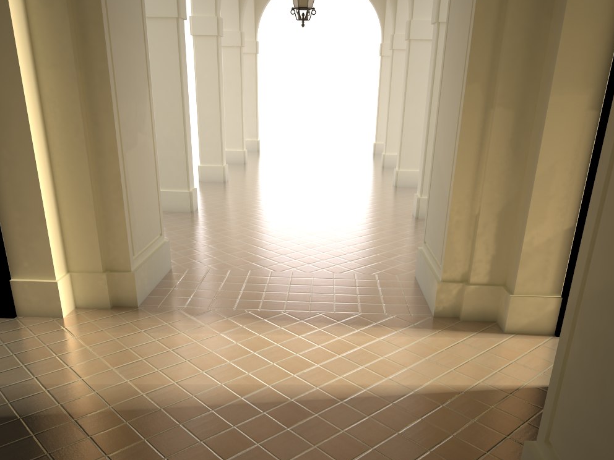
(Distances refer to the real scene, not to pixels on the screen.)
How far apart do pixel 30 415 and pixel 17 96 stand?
3122mm

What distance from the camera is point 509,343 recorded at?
561cm

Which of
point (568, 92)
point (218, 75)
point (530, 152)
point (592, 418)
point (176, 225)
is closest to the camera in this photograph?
point (592, 418)

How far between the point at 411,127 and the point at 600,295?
1247cm

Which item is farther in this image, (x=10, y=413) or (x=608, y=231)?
(x=10, y=413)

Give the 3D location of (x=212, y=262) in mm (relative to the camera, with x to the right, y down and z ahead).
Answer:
(-1414, 488, 8145)

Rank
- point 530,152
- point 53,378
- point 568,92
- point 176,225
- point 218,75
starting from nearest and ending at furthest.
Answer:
point 53,378 < point 568,92 < point 530,152 < point 176,225 < point 218,75

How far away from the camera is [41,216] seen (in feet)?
19.0

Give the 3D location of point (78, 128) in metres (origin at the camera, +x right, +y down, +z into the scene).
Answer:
(-2.38, -1.04, 5.87)

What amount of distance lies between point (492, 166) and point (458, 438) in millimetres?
2991

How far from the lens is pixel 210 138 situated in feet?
49.1

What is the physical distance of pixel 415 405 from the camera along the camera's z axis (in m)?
4.39

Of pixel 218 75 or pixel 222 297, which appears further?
pixel 218 75

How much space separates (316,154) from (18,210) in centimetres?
1685

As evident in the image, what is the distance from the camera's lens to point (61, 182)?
602 centimetres

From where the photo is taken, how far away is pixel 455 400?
448cm

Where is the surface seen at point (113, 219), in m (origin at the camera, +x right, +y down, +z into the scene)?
(-2.18, -0.11, 6.20)

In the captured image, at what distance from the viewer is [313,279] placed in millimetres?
7472

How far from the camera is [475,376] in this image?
489 centimetres

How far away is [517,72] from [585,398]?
380cm

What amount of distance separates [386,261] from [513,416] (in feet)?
14.0

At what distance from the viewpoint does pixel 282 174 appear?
55.3 ft

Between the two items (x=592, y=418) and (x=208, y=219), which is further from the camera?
(x=208, y=219)
